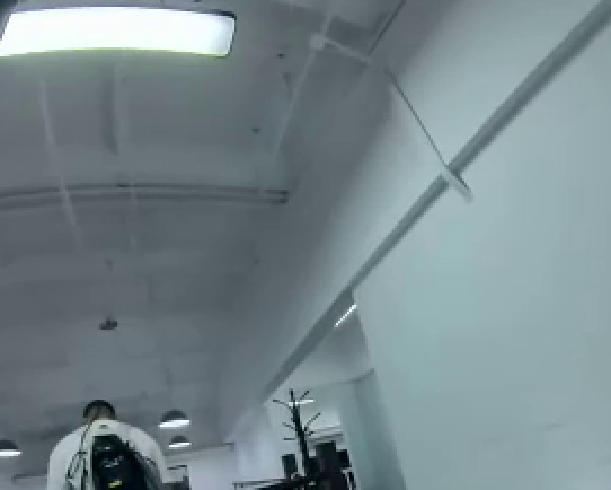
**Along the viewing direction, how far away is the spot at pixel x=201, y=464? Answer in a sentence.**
The spot at pixel x=201, y=464 is at a depth of 456cm.

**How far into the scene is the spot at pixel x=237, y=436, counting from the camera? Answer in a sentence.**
The spot at pixel x=237, y=436 lies at roughly 466cm from the camera.

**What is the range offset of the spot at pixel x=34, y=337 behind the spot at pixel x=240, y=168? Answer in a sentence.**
The front-to-back separation from the spot at pixel x=240, y=168 back to the spot at pixel x=34, y=337 is 109cm.

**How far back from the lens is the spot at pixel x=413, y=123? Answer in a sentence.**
The spot at pixel x=413, y=123 is at a depth of 162cm.

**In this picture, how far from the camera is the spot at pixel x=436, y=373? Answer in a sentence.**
The spot at pixel x=436, y=373 sits 140cm from the camera.

